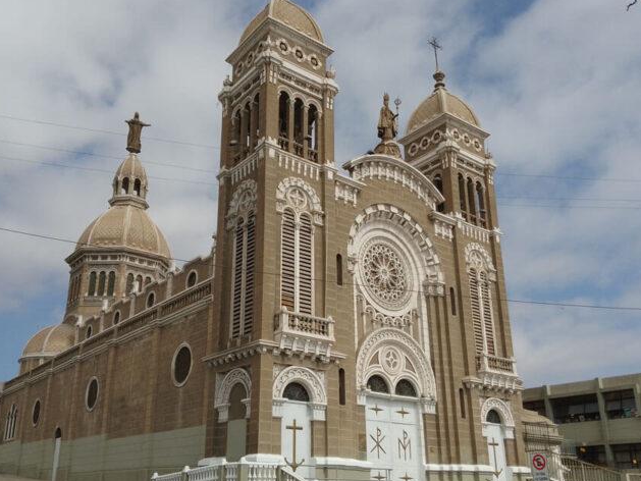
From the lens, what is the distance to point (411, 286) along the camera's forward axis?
31.2 m

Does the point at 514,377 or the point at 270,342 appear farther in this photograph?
the point at 514,377

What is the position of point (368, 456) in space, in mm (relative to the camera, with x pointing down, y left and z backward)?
(8659, -1924, -25989)

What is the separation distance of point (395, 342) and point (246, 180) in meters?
9.77

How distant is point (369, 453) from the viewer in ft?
85.7

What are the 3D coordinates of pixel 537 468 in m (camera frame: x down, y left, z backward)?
(5.62, -5.35, -16.04)

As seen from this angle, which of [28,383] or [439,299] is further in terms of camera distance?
[28,383]

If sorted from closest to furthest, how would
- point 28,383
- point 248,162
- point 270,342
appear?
point 270,342
point 248,162
point 28,383

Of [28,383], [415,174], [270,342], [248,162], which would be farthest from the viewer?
[28,383]

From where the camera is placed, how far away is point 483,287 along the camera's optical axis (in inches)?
1347

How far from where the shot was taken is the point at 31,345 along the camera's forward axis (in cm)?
5186

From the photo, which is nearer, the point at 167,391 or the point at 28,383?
the point at 167,391

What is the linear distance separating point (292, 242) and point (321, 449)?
8181 millimetres

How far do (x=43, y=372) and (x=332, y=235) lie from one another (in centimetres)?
2872

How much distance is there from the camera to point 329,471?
23.5 m

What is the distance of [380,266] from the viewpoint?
99.5 feet

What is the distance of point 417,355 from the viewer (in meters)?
29.6

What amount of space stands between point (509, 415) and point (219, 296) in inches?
607

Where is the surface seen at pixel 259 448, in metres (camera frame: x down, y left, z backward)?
(7.17, 2.10, -22.18)

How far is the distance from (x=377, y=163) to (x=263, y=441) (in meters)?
14.8

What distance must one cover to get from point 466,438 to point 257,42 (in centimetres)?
2010

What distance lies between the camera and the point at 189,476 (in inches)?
895

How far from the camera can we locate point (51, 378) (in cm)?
4371
